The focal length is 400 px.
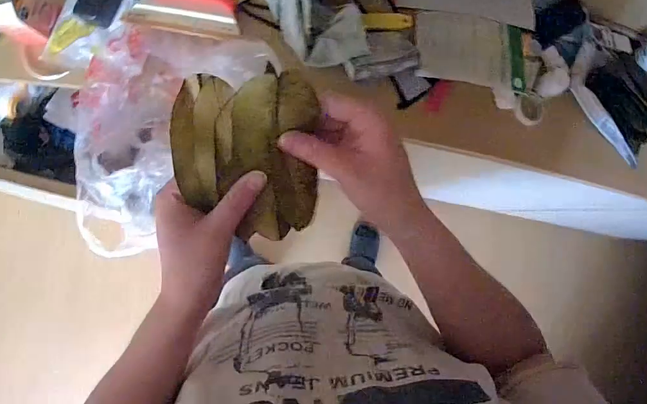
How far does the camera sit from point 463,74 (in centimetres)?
52.2

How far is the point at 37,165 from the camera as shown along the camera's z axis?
0.619 m

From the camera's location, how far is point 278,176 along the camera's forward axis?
315 millimetres

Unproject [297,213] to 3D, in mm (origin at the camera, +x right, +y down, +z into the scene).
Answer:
(-22, 10, 331)

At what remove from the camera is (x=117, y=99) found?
1.538 ft

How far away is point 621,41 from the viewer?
21.04 inches

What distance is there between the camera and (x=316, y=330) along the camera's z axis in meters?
0.348

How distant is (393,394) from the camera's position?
26.0cm

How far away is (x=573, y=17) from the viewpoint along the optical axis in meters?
0.524

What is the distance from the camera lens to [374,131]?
0.318m
